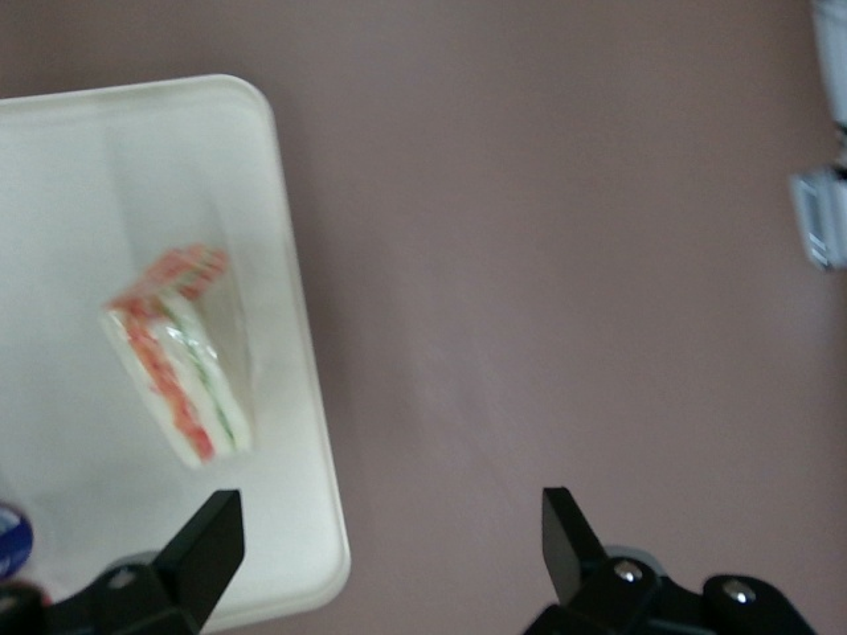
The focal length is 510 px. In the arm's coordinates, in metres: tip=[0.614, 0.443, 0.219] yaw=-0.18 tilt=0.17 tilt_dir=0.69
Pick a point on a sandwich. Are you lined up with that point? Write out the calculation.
Sandwich: pixel (178, 357)
Where the gripper would land: (385, 392)
Error right in the image ≈ -0.117 m
Error up in the image ≈ 0.034 m
Image right, in the arm's axes = (cos(yaw), sin(yaw)) = (cos(-0.18), sin(-0.18)) = (0.984, -0.179)
Image up, in the arm's axes = (-sin(yaw), cos(yaw)) = (0.179, 0.984)
Move = error right × image right + error up × image up = -0.117 × (0.984, -0.179) + 0.034 × (0.179, 0.984) = (-0.109, 0.054) m
Goal = tip + move = (0.614, 0.443) + (-0.109, 0.054) = (0.505, 0.497) m
Distance to move = √((-0.109)² + 0.054²) = 0.122 m
Lined up (within 0.02 m)? 0.122 ≥ 0.02, so no
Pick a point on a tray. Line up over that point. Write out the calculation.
Tray: pixel (78, 199)
Where the gripper would land: (385, 392)
Error right in the image ≈ -0.209 m
Error up in the image ≈ 0.142 m
Image right, in the arm's axes = (cos(yaw), sin(yaw)) = (cos(-0.18), sin(-0.18)) = (0.984, -0.179)
Image up, in the arm's axes = (-sin(yaw), cos(yaw)) = (0.179, 0.984)
Move = error right × image right + error up × image up = -0.209 × (0.984, -0.179) + 0.142 × (0.179, 0.984) = (-0.180, 0.177) m
Goal = tip + move = (0.614, 0.443) + (-0.180, 0.177) = (0.434, 0.620) m
Distance to move = √((-0.180)² + 0.177²) = 0.252 m
Lined up to begin with (within 0.02 m)? 0.252 ≥ 0.02, so no
